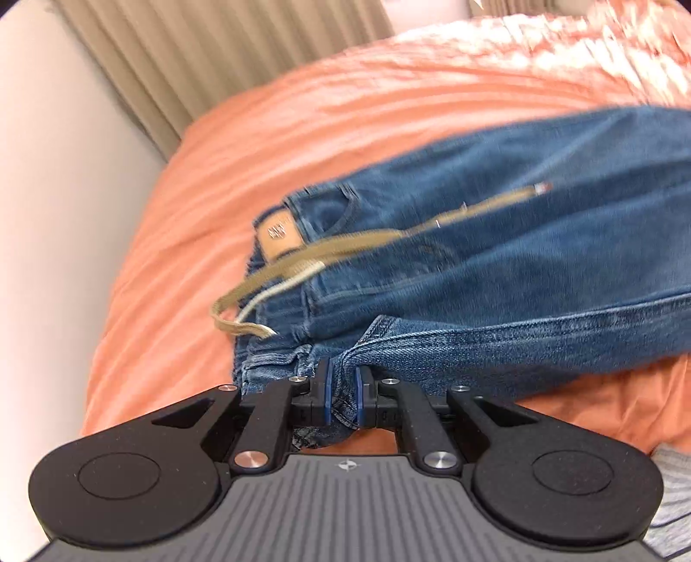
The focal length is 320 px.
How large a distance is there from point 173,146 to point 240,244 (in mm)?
1513

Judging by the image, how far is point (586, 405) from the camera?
0.566 ft

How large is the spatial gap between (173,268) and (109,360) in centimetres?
17.8

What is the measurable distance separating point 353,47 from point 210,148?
1151 mm

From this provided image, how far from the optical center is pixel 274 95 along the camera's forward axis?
0.805m

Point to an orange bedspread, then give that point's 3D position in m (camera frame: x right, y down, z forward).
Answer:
[302,129], at (-0.086, -0.309, 0.565)

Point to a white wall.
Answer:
(56, 215)

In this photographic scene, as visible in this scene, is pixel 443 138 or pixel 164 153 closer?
pixel 443 138

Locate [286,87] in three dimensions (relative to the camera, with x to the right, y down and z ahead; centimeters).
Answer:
(-18.4, -61.6, 83.1)

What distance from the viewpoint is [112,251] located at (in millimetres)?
990

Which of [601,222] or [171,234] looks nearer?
[601,222]

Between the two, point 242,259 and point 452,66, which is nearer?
point 242,259

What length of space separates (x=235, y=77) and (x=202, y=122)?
2.195 ft

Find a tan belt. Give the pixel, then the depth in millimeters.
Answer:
[328,255], 309 millimeters

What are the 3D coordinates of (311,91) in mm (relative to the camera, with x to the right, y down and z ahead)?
(-91, -519, 726)

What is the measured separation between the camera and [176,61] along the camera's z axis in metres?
1.145

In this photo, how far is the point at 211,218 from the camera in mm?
466

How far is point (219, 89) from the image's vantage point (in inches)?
51.85

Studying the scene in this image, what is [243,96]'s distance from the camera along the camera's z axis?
0.924 m

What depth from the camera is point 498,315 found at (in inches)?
8.94
